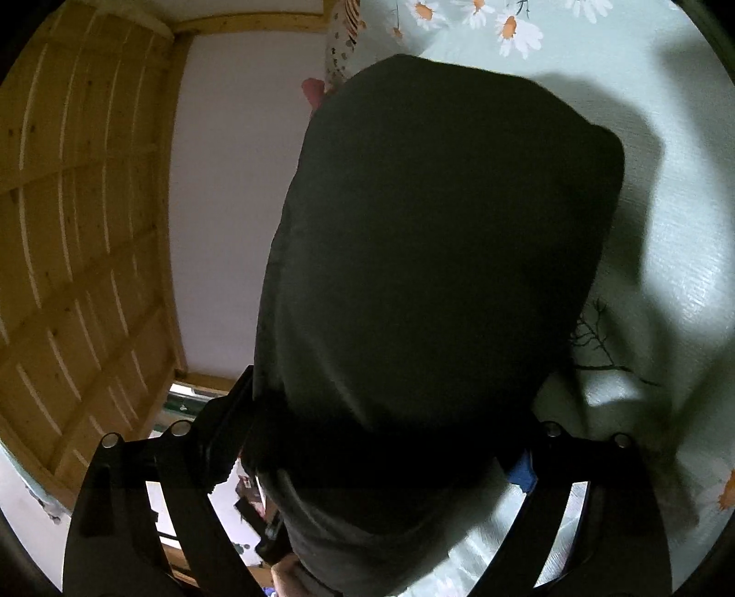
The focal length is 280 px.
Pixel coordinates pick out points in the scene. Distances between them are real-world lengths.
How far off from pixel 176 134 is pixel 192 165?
0.19m

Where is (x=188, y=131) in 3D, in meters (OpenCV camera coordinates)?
(-0.800, -0.752, 0.919)

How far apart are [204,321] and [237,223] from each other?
0.60 metres

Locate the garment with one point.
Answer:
[437, 238]

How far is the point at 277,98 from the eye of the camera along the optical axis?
96.3cm

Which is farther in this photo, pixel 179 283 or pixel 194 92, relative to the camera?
pixel 179 283

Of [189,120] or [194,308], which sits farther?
[194,308]

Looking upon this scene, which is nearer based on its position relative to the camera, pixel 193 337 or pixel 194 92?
pixel 194 92

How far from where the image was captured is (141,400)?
0.98m

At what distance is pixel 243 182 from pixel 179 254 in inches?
19.31

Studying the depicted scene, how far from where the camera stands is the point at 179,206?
1076 millimetres

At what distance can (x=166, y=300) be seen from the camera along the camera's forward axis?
4.103 ft

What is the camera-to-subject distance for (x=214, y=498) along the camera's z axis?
67.61 inches

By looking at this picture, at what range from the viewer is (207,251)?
3.946ft

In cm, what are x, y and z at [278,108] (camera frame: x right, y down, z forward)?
(-38.0, -82.7, 98.5)

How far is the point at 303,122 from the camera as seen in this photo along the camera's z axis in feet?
3.42

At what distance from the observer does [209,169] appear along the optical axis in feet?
3.40

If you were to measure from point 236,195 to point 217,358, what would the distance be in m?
0.98
